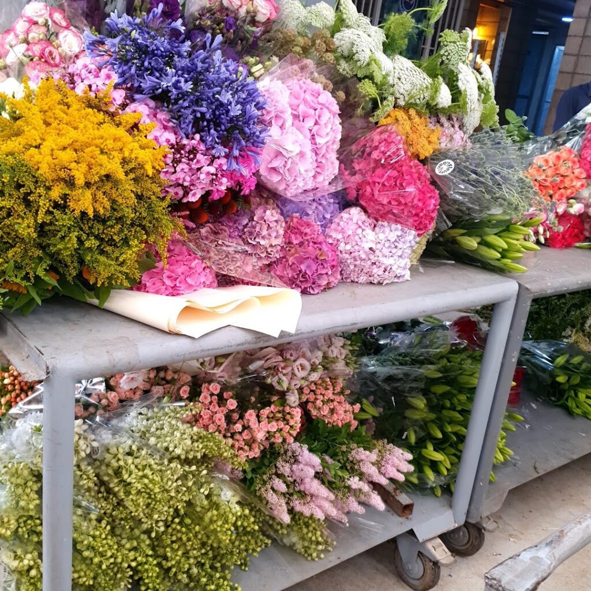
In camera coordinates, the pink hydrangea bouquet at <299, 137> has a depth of 2.21 m.
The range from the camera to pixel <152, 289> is 2.09 m.
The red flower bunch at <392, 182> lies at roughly 2.40 m from the camera.
